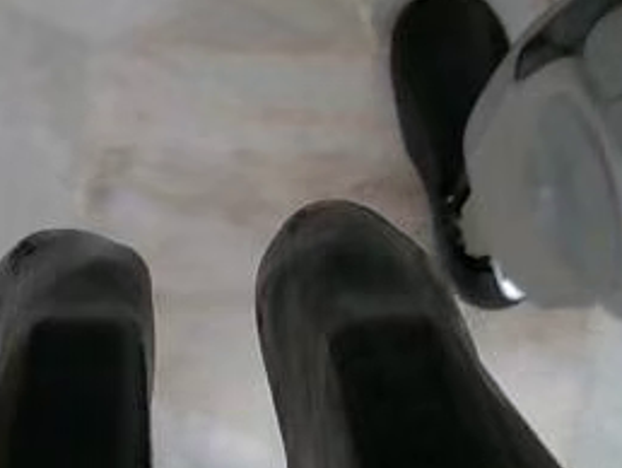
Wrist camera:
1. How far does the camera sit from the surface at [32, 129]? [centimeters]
~64.0 cm
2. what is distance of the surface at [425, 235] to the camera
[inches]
~25.7 in
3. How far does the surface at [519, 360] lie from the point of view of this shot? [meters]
~0.668 m
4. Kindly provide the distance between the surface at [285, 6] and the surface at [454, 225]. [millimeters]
~170 mm
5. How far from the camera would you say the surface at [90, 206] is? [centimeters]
~65.3 cm
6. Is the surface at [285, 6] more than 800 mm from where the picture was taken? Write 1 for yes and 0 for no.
0
